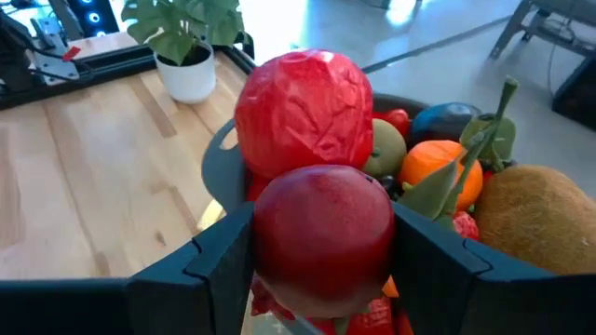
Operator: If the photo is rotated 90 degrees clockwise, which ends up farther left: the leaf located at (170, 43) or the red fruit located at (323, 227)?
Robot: the red fruit
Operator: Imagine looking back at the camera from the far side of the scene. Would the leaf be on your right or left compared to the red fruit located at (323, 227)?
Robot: right
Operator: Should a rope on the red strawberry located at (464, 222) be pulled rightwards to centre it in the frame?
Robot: no
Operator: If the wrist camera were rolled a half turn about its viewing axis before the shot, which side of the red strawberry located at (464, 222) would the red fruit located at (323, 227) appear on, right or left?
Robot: right
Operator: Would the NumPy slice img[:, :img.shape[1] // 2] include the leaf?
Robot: yes
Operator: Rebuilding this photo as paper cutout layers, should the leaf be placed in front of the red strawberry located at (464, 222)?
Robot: no
